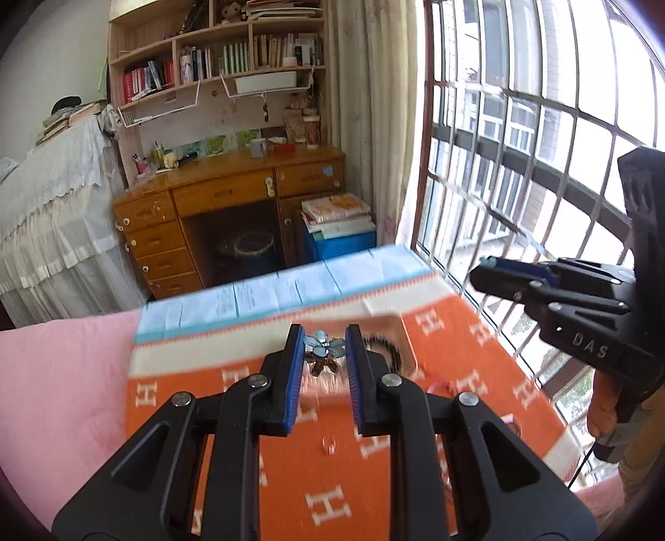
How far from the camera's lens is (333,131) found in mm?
1258

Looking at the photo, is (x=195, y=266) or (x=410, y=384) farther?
(x=195, y=266)

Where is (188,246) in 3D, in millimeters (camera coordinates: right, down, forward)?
(-701, -72, 1174)

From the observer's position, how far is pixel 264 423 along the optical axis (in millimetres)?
65

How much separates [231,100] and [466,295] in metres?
1.66

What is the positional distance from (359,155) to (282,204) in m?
0.43

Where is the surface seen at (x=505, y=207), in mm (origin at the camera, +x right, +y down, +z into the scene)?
(571, -170, 655)

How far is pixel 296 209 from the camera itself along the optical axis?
48.94 inches

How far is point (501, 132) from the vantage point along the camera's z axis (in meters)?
0.57

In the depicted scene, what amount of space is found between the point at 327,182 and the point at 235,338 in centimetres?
96.2

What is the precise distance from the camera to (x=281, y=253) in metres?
1.47

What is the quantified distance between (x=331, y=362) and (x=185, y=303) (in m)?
0.48

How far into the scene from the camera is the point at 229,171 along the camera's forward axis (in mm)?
1043

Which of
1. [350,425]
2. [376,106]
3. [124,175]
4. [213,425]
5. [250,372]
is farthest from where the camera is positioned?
[124,175]

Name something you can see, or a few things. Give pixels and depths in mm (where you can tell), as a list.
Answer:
- small blue flower earring [323, 343]: 119 mm
- small ring [329, 444]
- pink box [405, 346]: 359 mm
- wooden desk [233, 192]: 1096 mm
- pink sheet [62, 395]
- barred window [520, 167]

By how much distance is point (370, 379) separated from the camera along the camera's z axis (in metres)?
0.08

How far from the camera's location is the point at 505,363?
0.34m

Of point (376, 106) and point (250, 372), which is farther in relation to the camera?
point (376, 106)
